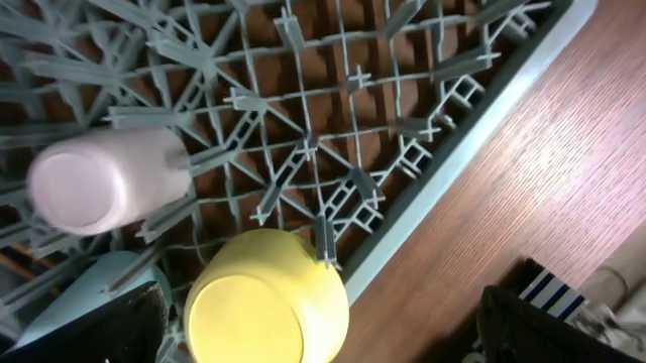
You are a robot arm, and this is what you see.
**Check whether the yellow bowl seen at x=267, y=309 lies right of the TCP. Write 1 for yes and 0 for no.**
0

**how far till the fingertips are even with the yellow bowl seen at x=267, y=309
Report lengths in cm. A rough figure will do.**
8 cm

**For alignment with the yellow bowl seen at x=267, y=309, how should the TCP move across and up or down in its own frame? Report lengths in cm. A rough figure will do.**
3 cm left, 9 cm down

